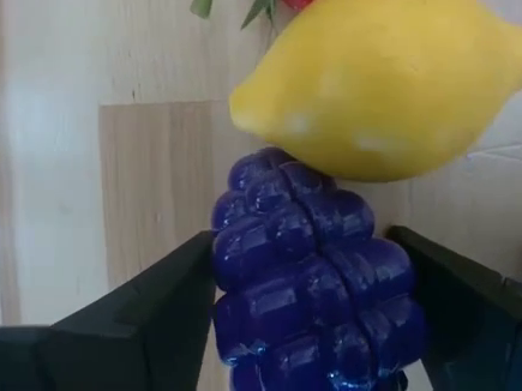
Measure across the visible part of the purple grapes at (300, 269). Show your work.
Actual size ~ 4.0 cm
Endpoints: (214, 269), (413, 269)
Size in pixels = 413 - 214 = 199 px
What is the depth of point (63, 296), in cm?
12.5
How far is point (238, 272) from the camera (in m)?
0.073
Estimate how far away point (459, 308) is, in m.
0.073
